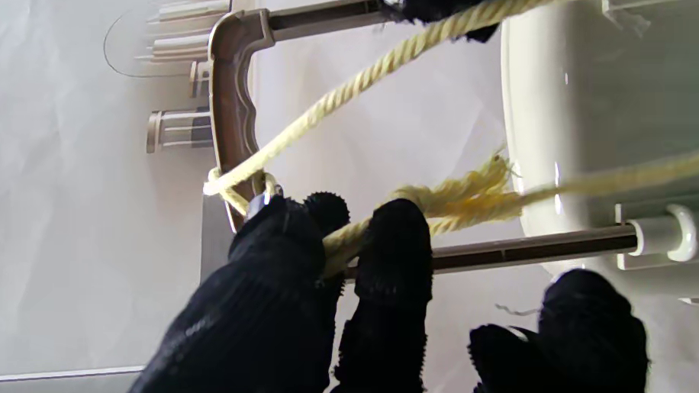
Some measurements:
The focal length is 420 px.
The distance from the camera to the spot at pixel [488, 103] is 49 centimetres.
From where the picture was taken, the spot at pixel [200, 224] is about 53 centimetres away.
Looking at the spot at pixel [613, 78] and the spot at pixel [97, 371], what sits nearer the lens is the spot at pixel [613, 78].
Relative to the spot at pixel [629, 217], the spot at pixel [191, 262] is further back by 34 centimetres.
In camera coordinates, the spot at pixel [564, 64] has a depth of 18 centimetres.
